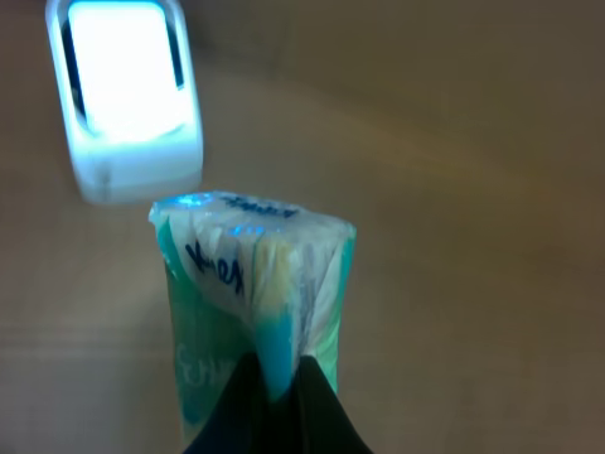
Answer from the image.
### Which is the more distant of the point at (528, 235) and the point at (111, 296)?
The point at (528, 235)

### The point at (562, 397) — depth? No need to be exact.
38 centimeters

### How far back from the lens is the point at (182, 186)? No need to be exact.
33 centimeters

